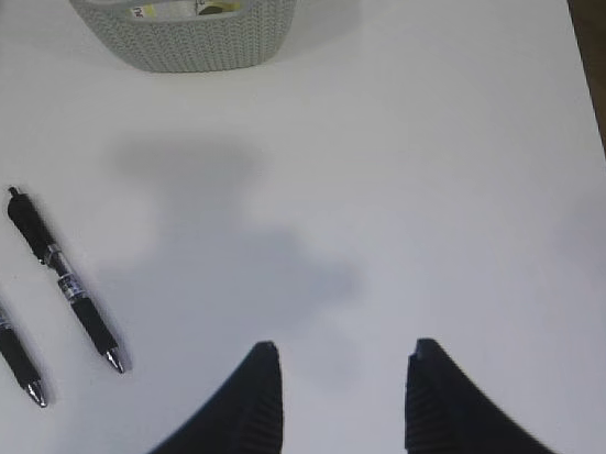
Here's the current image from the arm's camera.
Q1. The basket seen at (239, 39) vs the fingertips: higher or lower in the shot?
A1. The basket seen at (239, 39) is higher in the shot.

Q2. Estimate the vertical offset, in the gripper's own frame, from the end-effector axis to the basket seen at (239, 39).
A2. For the arm to point straight at the basket seen at (239, 39), its up/down shift in gripper coordinates is 48 millimetres up.

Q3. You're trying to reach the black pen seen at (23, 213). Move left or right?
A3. For the black pen seen at (23, 213), it's left.

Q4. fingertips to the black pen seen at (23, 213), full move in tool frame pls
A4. The gripper should go 204 millimetres left, 57 millimetres down and 239 millimetres forward.

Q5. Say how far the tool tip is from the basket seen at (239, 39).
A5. About 297 millimetres from the basket seen at (239, 39).

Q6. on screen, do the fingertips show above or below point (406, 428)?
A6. In the picture, the fingertips are above point (406, 428).

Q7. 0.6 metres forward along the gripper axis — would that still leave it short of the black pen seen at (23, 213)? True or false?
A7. false

